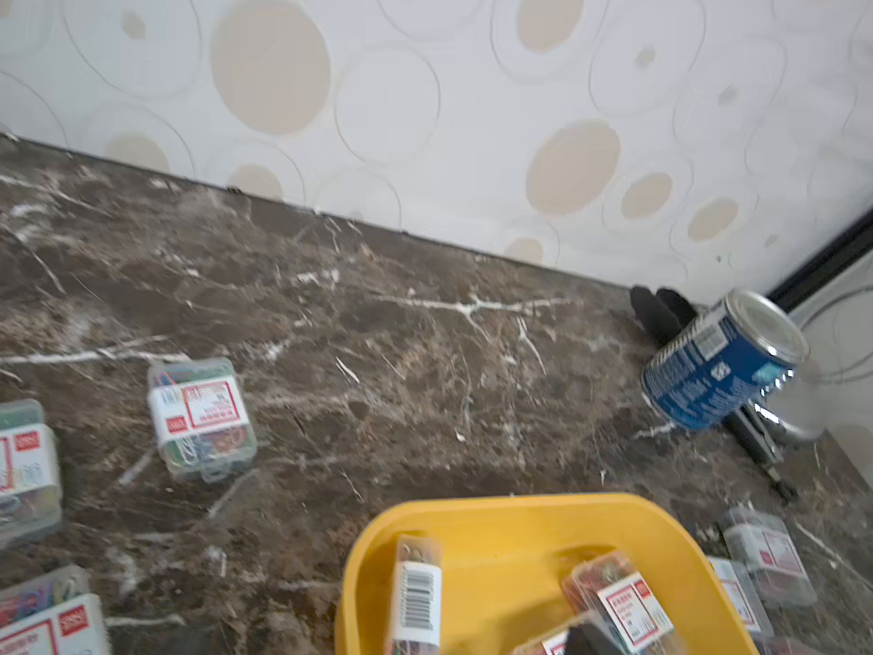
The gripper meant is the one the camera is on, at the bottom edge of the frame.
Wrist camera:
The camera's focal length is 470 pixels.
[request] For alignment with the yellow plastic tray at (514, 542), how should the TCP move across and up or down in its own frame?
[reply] It's 0.089 m to the right and 0.140 m down in the gripper's frame.
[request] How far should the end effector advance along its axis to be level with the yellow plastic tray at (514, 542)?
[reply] About 0.172 m.
